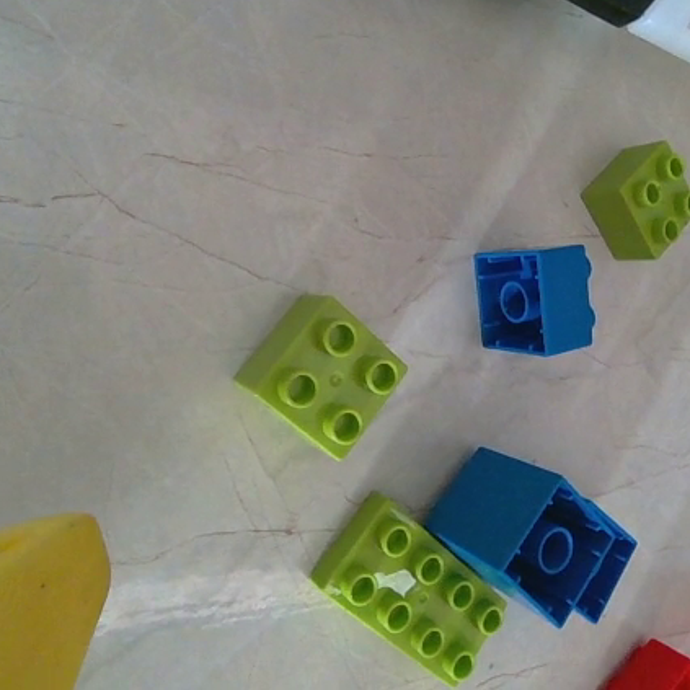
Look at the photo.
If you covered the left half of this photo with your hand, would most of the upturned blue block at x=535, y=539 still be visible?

yes

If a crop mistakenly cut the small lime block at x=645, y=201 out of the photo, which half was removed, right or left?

right

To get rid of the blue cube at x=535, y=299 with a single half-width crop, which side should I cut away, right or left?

right

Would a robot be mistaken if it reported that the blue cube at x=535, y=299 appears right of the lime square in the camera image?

no

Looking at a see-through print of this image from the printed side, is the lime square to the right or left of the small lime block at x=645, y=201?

left

